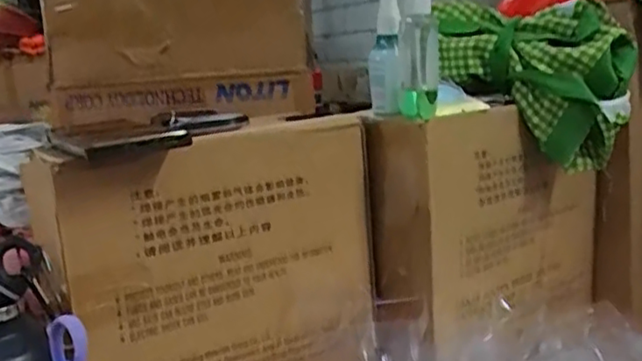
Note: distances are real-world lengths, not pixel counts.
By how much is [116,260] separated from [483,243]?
345 millimetres

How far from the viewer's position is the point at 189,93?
78.6 centimetres

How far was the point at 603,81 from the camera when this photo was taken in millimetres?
614

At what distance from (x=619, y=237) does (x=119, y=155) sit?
0.549m

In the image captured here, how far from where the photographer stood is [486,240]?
0.647m

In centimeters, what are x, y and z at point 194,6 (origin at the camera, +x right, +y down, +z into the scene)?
(-16.2, -22.3, 83.3)

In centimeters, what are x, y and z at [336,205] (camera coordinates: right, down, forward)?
(1.5, 2.3, 61.4)

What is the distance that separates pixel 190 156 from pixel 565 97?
0.358 meters

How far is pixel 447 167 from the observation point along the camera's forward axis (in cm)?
59.9

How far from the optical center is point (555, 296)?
0.722 meters

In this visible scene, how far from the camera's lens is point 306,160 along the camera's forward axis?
1.928ft

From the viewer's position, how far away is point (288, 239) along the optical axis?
0.590 m

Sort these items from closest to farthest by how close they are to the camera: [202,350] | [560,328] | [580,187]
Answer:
[202,350], [560,328], [580,187]

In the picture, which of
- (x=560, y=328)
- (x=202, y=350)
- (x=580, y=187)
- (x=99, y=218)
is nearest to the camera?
(x=99, y=218)

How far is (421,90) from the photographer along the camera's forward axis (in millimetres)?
616

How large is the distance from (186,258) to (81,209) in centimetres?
9.8

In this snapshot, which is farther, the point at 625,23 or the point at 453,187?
the point at 625,23

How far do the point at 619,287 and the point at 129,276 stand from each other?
1.768 feet

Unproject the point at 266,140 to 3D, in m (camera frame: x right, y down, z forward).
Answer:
(-0.047, -0.035, 0.567)

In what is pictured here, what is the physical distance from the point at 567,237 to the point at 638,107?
15.8 centimetres

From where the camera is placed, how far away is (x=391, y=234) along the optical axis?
624 millimetres

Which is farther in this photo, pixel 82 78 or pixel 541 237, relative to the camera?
pixel 82 78

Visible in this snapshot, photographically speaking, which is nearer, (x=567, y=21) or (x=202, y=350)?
(x=202, y=350)
